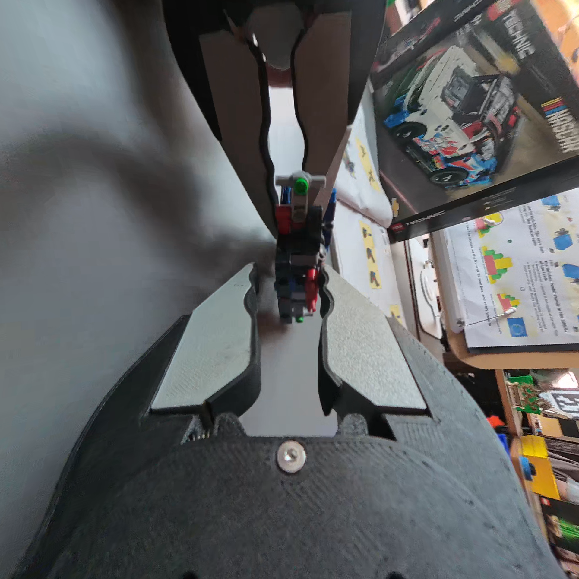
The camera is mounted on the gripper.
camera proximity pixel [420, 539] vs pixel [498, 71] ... Pixel [420, 539].
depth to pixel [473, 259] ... 44 centimetres.
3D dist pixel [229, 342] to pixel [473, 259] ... 51 centimetres.
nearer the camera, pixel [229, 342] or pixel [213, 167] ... Pixel [229, 342].
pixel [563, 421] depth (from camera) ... 251 centimetres.
